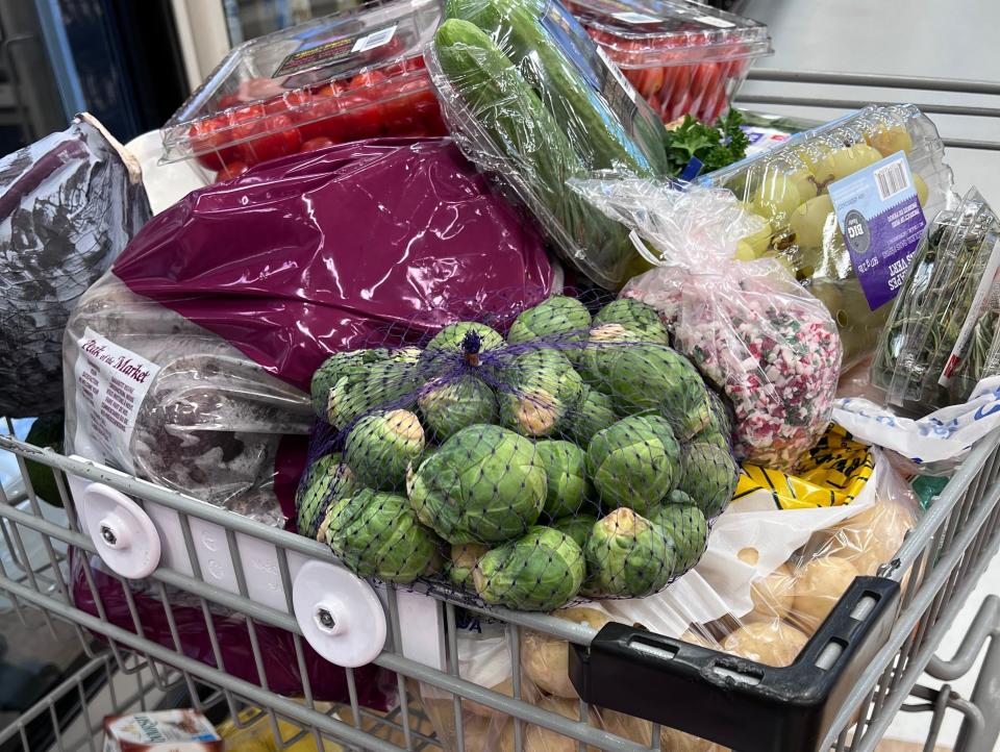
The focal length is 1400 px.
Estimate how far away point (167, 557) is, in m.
0.743
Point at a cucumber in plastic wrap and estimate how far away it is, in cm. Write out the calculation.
Position in the image: (524, 148)
Edge pixels: (439, 29), (622, 283)
Span in the image = √((622 - 439)² + (283 - 29)²) = 313 px
Physical span ≈ 18.5 cm
Distance from the camera = focal length · physical span / span in the image = 1400 · 18.5 / 313 = 82.7 cm
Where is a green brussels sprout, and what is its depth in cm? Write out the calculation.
Position in the image: (480, 486)
Edge pixels: (413, 505), (544, 469)
Span in the image = √((544 - 413)² + (505 - 469)²) = 136 px
Physical span ≈ 6.1 cm
Distance from the camera = focal length · physical span / span in the image = 1400 · 6.1 / 136 = 62.8 cm
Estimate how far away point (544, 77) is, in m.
0.852
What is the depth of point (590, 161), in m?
0.860
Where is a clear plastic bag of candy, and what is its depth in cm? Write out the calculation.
Position in the image: (731, 312)
Edge pixels: (638, 179), (817, 437)
Span in the image = √((817 - 638)² + (437 - 179)²) = 314 px
Physical span ≈ 17.4 cm
Distance from the camera = focal length · physical span / span in the image = 1400 · 17.4 / 314 = 77.6 cm
